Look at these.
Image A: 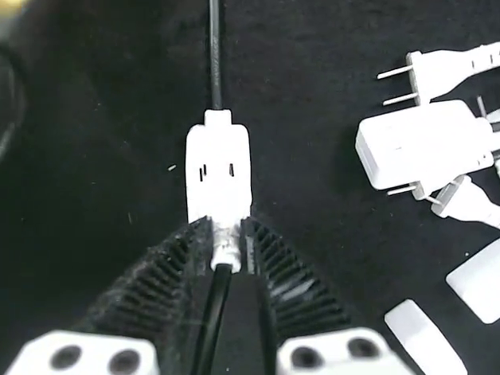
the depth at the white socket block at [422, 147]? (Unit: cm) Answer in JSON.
{"value_cm": 15.6}
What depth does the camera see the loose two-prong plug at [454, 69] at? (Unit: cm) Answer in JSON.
{"value_cm": 15.7}
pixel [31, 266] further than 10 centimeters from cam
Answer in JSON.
{"value": true}
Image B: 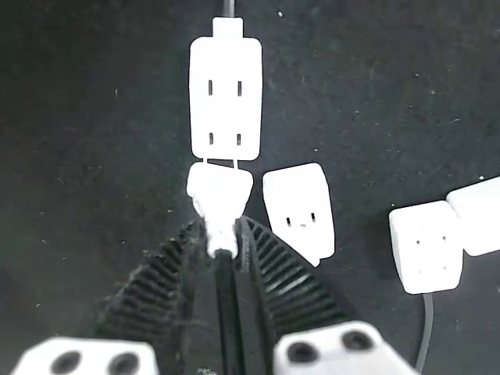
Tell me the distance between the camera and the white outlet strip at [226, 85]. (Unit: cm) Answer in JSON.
{"value_cm": 14.3}
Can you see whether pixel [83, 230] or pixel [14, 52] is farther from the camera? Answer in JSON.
{"value": "pixel [83, 230]"}
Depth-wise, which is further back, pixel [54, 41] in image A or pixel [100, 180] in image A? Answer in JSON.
{"value": "pixel [100, 180] in image A"}
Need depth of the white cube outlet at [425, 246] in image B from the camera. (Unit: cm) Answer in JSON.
{"value_cm": 17.6}
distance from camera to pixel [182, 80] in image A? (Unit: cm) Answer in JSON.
{"value_cm": 16.6}
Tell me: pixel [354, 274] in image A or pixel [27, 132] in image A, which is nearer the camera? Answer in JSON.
{"value": "pixel [27, 132] in image A"}
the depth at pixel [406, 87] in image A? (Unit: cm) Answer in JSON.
{"value_cm": 17.2}
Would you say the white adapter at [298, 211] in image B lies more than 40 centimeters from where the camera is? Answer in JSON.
{"value": false}
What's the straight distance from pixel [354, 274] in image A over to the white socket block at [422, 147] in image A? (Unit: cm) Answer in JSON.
{"value_cm": 8.8}
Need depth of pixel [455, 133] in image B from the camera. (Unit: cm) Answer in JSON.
{"value_cm": 16.8}
